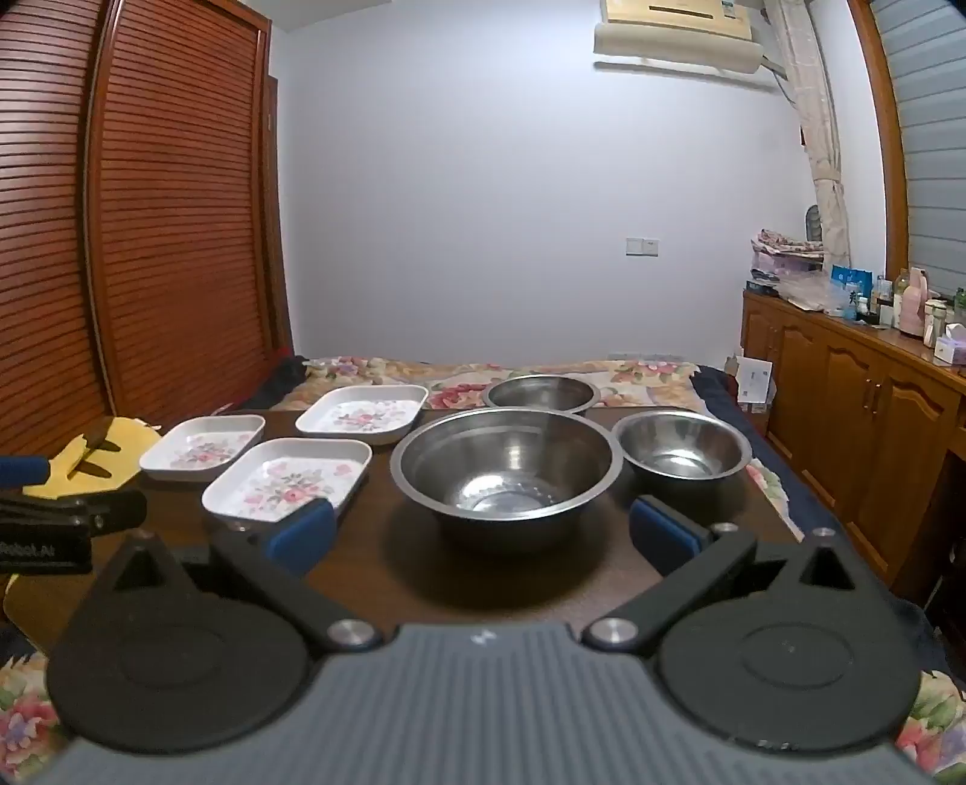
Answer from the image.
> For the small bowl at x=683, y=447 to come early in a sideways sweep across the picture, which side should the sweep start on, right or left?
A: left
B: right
B: right
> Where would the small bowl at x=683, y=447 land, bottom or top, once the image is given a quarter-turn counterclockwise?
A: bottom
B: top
B: top
